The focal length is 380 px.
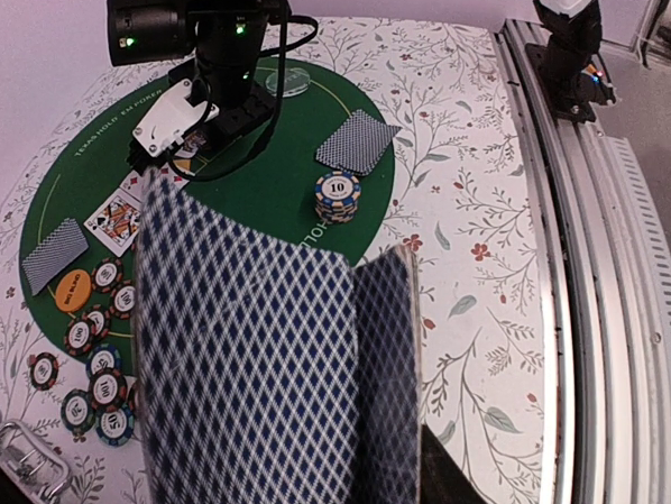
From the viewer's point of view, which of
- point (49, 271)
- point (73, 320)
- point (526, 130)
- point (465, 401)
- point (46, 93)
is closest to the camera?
point (465, 401)

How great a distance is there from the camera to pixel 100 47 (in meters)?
0.565

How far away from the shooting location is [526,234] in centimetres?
33.6

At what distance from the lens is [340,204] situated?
1.073ft

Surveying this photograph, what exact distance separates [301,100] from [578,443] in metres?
0.477

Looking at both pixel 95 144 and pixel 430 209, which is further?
pixel 95 144

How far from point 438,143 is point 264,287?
381 millimetres

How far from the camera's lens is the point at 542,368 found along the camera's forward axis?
0.877ft

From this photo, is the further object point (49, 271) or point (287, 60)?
point (287, 60)

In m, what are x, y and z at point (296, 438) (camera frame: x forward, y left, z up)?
(0.067, 0.007, -0.036)

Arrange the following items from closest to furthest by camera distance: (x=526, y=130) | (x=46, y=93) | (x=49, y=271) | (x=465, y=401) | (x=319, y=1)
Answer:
1. (x=465, y=401)
2. (x=49, y=271)
3. (x=526, y=130)
4. (x=46, y=93)
5. (x=319, y=1)

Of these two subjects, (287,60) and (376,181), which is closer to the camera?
(376,181)

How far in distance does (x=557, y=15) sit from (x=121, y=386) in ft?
2.008

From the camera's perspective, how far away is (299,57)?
0.525 m

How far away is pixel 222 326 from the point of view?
61 millimetres

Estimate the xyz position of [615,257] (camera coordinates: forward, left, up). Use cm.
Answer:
(31.2, -28.0, -0.6)

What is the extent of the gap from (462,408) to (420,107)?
0.347m

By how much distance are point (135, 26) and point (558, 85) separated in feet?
1.696

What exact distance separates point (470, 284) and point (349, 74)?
33.9 cm

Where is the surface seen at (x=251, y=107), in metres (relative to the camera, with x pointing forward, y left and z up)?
(0.336, 0.078, 0.136)

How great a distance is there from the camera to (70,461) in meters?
0.244

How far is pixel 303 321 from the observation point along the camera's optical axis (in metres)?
0.076

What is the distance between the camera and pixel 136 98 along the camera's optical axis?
0.510 metres
